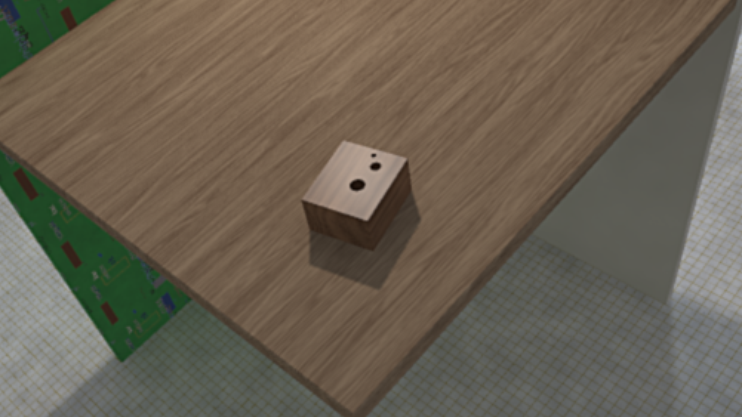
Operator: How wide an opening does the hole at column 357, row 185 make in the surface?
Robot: 0.020 m
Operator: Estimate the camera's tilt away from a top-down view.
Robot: 41 degrees
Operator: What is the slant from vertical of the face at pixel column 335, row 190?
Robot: 90 degrees
